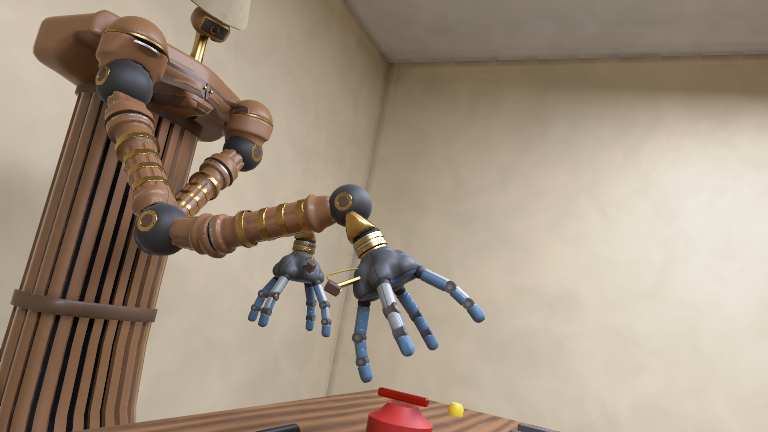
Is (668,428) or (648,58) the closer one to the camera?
(668,428)

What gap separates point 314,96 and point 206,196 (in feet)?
7.707

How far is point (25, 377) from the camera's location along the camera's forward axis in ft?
4.298

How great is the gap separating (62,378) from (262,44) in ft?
7.629

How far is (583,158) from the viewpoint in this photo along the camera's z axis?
4.032 metres

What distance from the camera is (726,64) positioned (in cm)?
381.6

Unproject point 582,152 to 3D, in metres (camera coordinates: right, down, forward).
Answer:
(1.495, -0.478, 4.046)

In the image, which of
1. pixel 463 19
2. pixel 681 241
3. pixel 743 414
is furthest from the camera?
pixel 463 19

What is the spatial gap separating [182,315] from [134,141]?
71.56 inches

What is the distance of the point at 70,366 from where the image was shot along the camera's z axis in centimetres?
137.0

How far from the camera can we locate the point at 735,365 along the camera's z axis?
3.376m

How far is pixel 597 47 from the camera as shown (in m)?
4.033

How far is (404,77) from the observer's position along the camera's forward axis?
4788 mm

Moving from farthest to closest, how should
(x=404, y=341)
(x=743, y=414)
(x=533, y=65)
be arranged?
1. (x=533, y=65)
2. (x=743, y=414)
3. (x=404, y=341)

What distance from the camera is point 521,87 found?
14.277 ft

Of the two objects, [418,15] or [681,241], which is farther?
[418,15]

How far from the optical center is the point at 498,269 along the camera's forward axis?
160.29 inches

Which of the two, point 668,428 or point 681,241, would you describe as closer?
point 668,428

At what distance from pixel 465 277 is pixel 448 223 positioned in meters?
0.458

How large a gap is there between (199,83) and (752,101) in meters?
3.773

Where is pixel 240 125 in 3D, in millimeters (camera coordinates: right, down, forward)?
(-454, -286, 1699)

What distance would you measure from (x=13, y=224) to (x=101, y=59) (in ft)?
3.467

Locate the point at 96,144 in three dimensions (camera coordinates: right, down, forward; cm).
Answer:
(-76.4, -19.0, 142.7)
